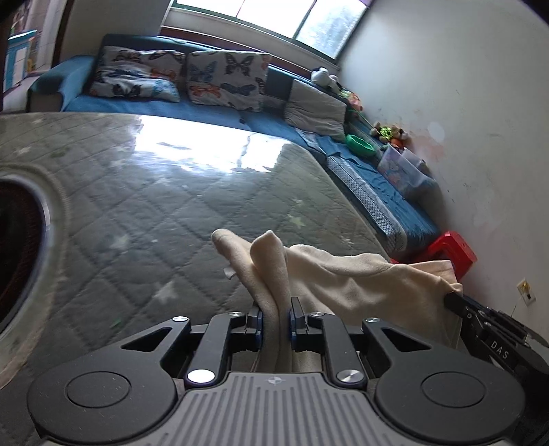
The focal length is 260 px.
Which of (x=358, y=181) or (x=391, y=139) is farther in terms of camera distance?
(x=391, y=139)

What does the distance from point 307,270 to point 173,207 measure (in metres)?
0.178

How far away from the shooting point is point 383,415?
0.140 feet

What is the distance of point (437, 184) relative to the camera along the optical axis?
1.698 m

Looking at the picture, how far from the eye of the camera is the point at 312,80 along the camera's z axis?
1.992 metres

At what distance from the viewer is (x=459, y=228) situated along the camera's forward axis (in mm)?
1546

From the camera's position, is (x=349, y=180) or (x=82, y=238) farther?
(x=349, y=180)

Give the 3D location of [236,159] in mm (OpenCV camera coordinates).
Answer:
(-67, -143, 421)

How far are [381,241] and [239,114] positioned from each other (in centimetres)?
124.9

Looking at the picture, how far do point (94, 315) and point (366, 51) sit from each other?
316.2 centimetres

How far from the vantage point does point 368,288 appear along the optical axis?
231 mm

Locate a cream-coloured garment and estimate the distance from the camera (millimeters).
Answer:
[343, 278], 222 millimeters

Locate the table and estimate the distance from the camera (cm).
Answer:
[144,206], 26.2 cm

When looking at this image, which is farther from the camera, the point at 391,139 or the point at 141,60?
the point at 391,139

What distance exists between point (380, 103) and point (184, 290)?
2.614 meters

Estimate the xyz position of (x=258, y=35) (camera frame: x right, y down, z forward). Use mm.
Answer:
(-174, -2084, 1936)

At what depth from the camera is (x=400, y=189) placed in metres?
1.727

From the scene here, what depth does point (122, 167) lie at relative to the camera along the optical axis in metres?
0.287

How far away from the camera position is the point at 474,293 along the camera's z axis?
1423mm
